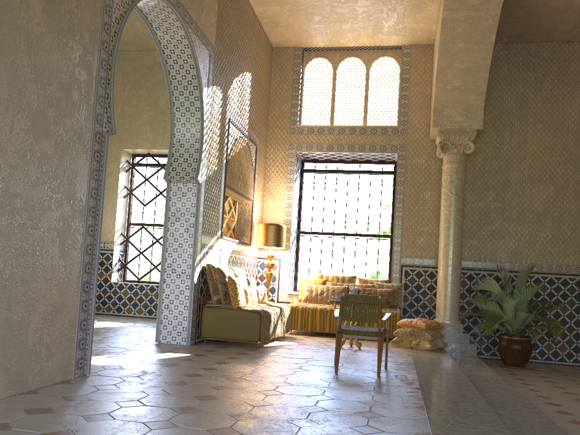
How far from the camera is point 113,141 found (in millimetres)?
16568

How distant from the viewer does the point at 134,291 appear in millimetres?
15853

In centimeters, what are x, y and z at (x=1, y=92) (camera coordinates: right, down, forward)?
(-276, -119, 531)

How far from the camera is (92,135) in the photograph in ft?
22.5

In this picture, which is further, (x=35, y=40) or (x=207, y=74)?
(x=207, y=74)

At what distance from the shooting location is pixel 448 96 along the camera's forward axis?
13510 mm

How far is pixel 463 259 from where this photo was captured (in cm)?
1420

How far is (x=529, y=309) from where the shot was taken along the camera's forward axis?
41.4 ft

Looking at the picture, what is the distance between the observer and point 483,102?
1343 centimetres

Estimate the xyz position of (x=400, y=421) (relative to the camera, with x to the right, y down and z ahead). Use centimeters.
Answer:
(112, 206, 536)

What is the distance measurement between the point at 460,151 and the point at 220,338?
7599mm

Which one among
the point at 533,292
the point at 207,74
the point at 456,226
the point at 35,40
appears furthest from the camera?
the point at 456,226

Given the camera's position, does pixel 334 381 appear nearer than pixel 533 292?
Yes

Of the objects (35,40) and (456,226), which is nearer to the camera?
(35,40)

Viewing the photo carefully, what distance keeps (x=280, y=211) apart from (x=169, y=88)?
566 cm

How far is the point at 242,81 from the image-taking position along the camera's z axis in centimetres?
1307

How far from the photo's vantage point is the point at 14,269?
18.1 feet

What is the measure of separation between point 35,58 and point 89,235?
2149 mm

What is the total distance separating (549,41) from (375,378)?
1107 cm

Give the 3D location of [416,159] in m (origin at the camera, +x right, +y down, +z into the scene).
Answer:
(3.41, -1.55, 14.77)

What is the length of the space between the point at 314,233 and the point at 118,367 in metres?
9.20

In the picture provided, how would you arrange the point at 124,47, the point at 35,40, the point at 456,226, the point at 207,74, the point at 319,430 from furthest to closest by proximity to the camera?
the point at 124,47
the point at 456,226
the point at 207,74
the point at 35,40
the point at 319,430

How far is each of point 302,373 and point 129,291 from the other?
30.9 ft
